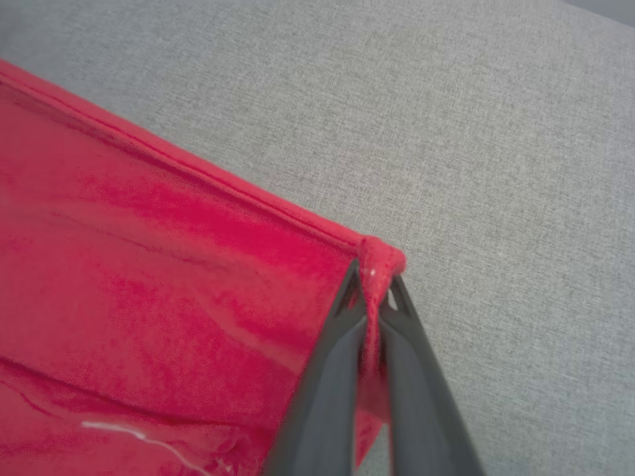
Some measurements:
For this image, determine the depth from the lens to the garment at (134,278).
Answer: 150 millimetres
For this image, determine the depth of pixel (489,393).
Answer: 135 millimetres
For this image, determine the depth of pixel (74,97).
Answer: 180 millimetres
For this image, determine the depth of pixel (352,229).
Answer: 156 millimetres
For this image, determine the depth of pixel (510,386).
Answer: 135 millimetres
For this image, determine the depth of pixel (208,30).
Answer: 197 millimetres
